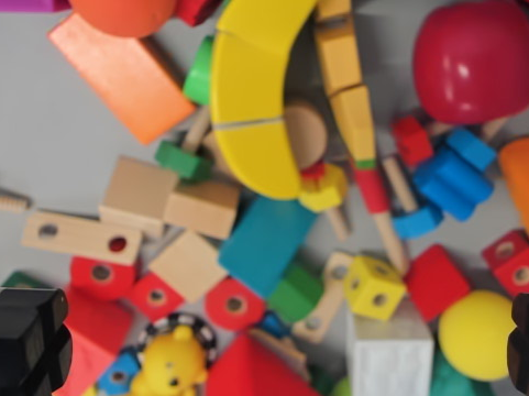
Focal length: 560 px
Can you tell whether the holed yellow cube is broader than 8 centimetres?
no
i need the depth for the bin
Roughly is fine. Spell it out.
thirty-eight centimetres
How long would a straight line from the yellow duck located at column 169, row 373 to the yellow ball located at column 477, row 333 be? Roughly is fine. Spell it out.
twenty-two centimetres
